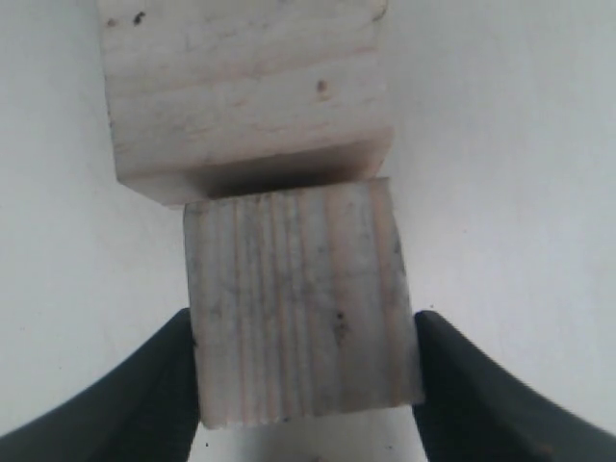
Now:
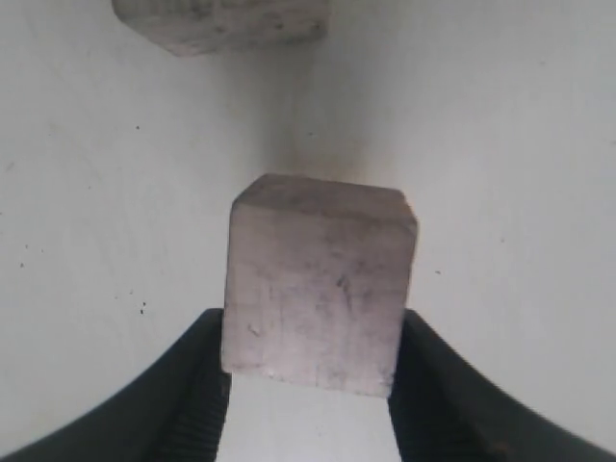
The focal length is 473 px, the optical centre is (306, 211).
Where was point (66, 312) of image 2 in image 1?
out of view
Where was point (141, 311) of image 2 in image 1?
out of view
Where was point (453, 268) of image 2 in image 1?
out of view
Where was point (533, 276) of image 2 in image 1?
out of view
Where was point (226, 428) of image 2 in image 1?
on the gripper
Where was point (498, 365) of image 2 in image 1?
out of view
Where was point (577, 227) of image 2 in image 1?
out of view
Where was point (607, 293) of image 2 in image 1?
out of view
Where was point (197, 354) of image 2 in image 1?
on the gripper
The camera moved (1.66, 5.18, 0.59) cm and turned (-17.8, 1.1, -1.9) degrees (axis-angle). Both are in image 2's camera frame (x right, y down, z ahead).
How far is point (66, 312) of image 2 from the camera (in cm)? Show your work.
In image 1: out of view, so can't triangulate
Depth ≈ 16.5 cm
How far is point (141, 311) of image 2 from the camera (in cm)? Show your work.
In image 1: out of view, so can't triangulate
Depth ≈ 16.5 cm
